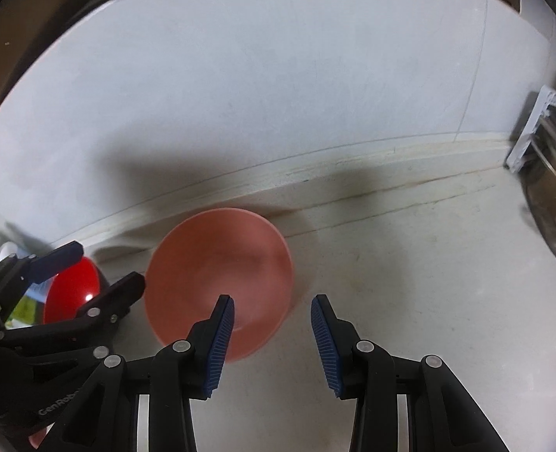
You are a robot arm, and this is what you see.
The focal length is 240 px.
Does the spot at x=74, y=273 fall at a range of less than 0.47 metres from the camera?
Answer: yes
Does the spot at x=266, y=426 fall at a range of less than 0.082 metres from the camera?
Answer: no
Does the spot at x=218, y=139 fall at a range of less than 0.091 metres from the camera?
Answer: no
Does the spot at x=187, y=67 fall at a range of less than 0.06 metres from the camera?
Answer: no
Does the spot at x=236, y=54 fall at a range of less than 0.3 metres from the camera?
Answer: yes
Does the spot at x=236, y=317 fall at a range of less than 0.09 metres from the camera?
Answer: no
